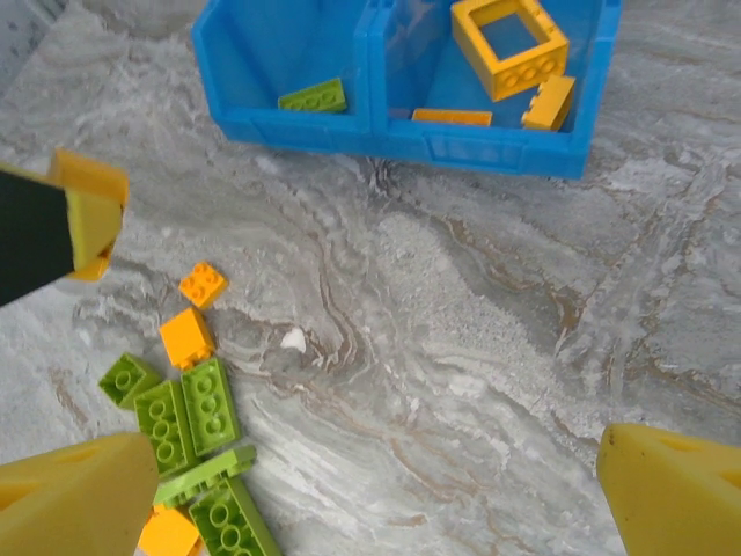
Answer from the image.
my fingertips and the blue bin @ (391, 51), less than 20 cm apart? (Y/N)
N
How much lateral travel brings the tool tip in line with the green brick @ (229, 524)? Reply in plain English.
9.2 cm to the left.
For alignment with the orange brick @ (186, 336), would you move the gripper left or right? Reply in plain English.
Pretty sure it's left.
Would the green brick @ (229, 524) remain out ahead of the end effector after it moves 6 cm forward? (Y/N)
Y
